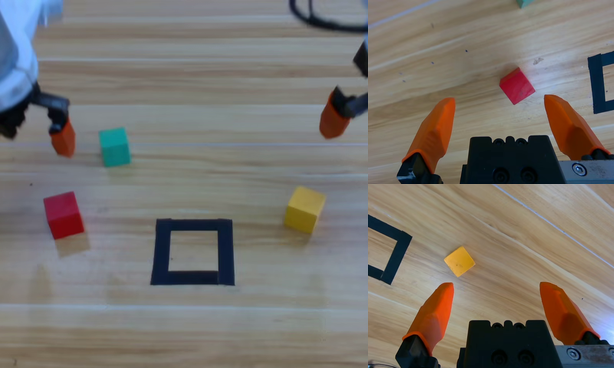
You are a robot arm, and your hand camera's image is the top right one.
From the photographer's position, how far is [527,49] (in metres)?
0.25

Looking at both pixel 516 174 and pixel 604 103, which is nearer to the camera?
pixel 516 174

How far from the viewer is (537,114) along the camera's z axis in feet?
0.92

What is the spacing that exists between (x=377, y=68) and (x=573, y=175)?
0.35 meters

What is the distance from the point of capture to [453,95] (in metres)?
0.29

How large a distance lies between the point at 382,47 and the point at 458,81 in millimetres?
154

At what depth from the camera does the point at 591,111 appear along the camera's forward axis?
0.27 m

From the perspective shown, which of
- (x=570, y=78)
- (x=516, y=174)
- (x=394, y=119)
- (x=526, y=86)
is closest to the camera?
(x=516, y=174)

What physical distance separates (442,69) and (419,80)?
0.05 m

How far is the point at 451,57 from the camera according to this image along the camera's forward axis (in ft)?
0.87

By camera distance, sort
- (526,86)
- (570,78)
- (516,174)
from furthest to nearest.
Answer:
(570,78)
(526,86)
(516,174)

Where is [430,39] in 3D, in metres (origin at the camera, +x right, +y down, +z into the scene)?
(-0.104, -0.094, 0.261)

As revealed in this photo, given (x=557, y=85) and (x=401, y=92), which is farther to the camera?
(x=401, y=92)

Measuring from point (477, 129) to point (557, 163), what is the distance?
0.818ft

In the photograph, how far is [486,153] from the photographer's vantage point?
7.1 cm

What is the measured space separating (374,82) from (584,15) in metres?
0.39

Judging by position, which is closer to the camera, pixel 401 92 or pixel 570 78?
pixel 570 78

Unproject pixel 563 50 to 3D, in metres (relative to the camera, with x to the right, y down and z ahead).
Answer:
(0.118, -0.069, 0.243)

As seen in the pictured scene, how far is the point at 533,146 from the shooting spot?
0.07m

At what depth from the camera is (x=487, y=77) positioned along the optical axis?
0.27 meters

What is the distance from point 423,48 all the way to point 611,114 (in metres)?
0.35

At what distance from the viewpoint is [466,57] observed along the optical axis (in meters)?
0.26

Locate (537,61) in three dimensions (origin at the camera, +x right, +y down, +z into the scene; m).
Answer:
(0.079, -0.053, 0.253)
